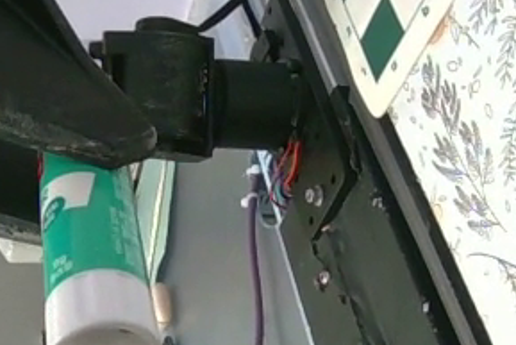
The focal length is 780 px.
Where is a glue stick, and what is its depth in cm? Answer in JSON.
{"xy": [100, 319], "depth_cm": 12.7}
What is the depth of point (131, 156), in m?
0.157
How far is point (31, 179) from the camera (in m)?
0.182
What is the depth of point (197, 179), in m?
0.814
